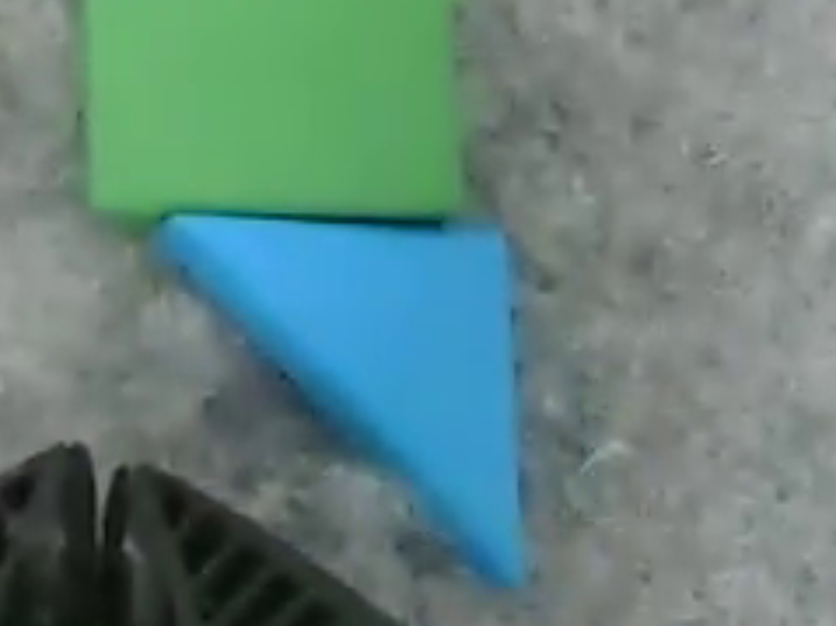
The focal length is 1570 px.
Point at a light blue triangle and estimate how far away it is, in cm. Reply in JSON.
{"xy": [383, 351], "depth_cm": 14.9}
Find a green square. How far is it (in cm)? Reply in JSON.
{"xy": [267, 33], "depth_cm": 15.0}
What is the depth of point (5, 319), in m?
0.15
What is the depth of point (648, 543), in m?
0.17
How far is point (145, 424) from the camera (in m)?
0.15
